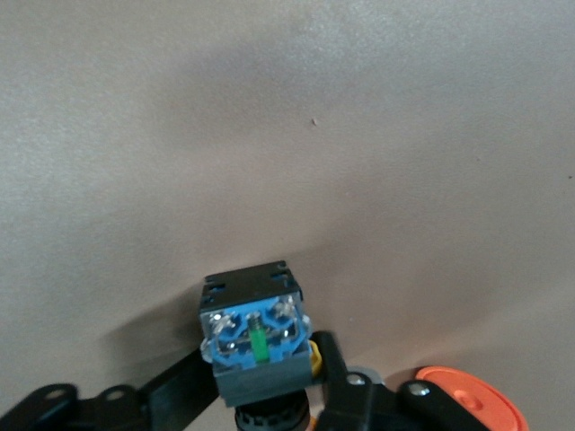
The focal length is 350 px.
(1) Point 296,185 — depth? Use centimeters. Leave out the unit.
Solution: 13.1
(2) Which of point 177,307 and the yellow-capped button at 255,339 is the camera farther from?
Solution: point 177,307
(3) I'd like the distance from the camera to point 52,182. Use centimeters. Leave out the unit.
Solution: 11.3
